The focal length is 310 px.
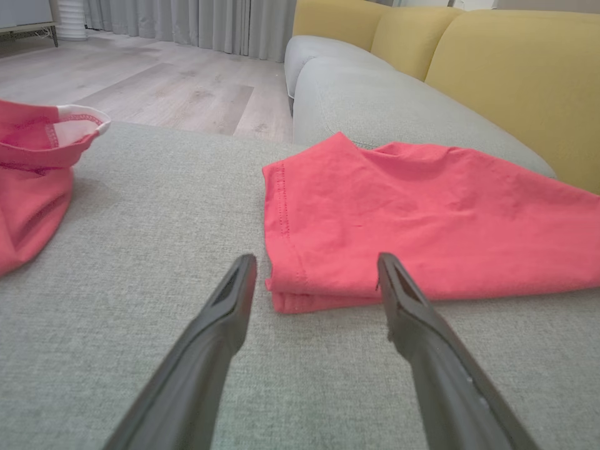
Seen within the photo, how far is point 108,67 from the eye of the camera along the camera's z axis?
2.020m

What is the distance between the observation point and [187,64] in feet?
8.067

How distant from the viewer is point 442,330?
0.072m

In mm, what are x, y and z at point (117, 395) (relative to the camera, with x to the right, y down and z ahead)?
(-75, 70, 123)

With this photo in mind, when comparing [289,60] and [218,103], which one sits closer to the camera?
[218,103]

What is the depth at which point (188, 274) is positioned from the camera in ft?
0.580

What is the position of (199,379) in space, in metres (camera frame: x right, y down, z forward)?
(-0.021, 0.033, 0.064)

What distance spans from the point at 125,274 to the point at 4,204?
0.081 meters

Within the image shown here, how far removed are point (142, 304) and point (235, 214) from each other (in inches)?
3.64

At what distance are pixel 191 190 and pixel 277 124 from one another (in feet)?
4.794

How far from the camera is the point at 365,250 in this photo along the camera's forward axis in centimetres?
20.5

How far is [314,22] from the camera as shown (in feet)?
8.088

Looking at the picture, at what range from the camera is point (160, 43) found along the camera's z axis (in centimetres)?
305.8

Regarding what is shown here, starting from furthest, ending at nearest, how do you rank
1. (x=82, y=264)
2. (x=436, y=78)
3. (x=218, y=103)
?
(x=218, y=103)
(x=436, y=78)
(x=82, y=264)

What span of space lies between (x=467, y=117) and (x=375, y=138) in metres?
0.371

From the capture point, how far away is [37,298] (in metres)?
0.151

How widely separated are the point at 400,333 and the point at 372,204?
177 mm

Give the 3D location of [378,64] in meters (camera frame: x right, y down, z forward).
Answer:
(0.387, -0.791, 1.508)

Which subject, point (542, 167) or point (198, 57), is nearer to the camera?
point (542, 167)

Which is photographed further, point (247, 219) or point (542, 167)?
point (542, 167)

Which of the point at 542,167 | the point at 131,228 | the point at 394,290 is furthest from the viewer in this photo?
the point at 542,167

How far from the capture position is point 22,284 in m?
0.157

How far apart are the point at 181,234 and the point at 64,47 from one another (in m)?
3.009
